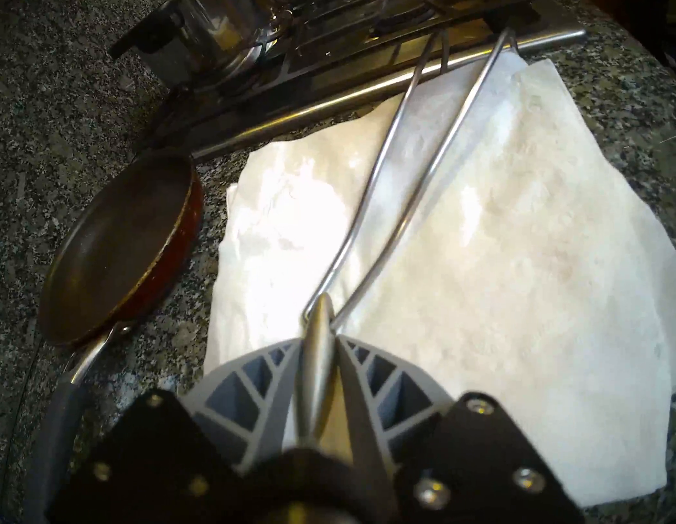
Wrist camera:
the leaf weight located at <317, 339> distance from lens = 12 cm
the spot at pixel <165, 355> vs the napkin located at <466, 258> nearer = The napkin located at <466, 258>
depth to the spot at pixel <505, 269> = 10 cm
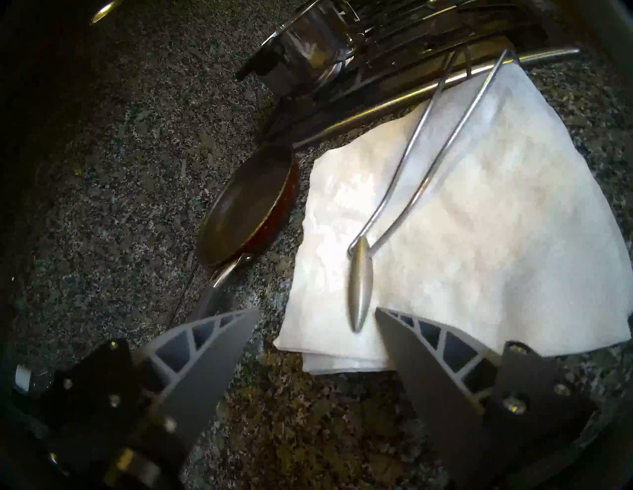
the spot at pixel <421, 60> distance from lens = 24 cm
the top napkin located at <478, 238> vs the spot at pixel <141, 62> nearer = The top napkin located at <478, 238>
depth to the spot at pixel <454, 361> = 8 cm
